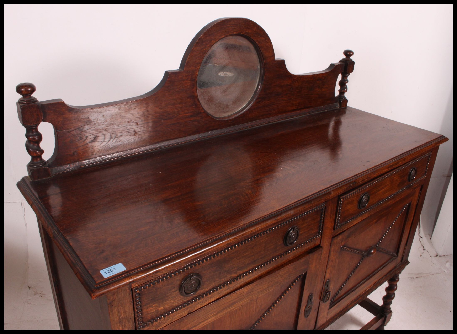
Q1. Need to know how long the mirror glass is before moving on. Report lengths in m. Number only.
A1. 0.26

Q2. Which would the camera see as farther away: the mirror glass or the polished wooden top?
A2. mirror glass

